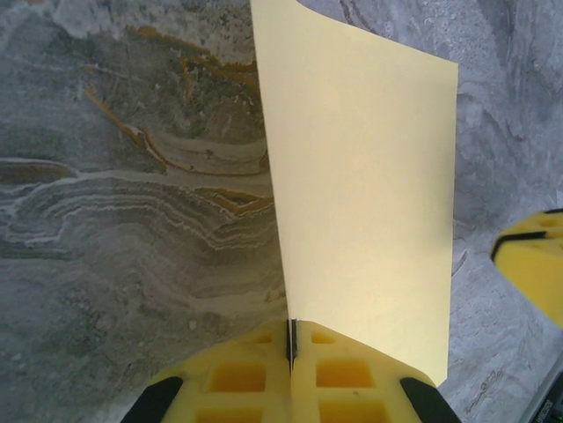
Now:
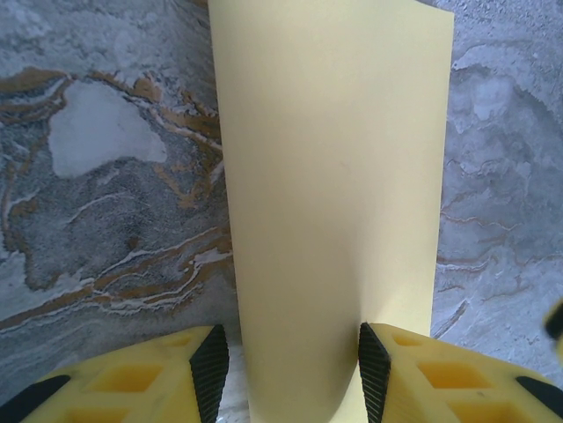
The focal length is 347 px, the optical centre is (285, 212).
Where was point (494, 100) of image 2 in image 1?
[475, 116]
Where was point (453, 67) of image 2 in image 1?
[457, 92]
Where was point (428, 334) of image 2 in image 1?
[448, 270]
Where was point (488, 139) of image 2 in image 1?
[473, 140]
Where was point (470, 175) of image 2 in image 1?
[465, 161]
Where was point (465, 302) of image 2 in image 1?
[466, 252]
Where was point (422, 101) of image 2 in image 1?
[444, 109]
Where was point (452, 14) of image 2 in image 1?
[457, 64]
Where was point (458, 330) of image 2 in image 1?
[463, 273]
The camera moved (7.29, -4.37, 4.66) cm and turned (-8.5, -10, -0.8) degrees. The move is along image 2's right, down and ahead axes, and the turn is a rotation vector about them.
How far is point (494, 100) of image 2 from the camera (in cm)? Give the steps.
Match in image 1: (475, 116)
Lens distortion: small
With the camera's turn undone = (475, 116) rotated by (8.5, 10, 0.8) degrees = (580, 45)
Parallax in x = 580 - 494 = 86 px
Pixels from centre = 580 - 285 = 295 px
Depth = (focal length * move right - pixels from centre * move ahead) / parallax = (347 * 7.29 - 295 * 4.66) / 86 = (2529.63 - 1374.7) / 86 = 1154.93 / 86 = 13.4 cm
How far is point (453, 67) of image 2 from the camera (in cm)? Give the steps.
Match in image 1: (457, 92)
Lens distortion: small
With the camera's turn undone = (457, 92) rotated by (8.5, 10, 0.8) degrees = (560, 15)
Parallax in x = 560 - 453 = 107 px
Pixels from centre = 560 - 285 = 275 px
Depth = (focal length * move right - pixels from centre * move ahead) / parallax = (347 * 7.29 - 275 * 4.66) / 107 = (2529.63 - 1281.5) / 107 = 1248.13 / 107 = 11.7 cm
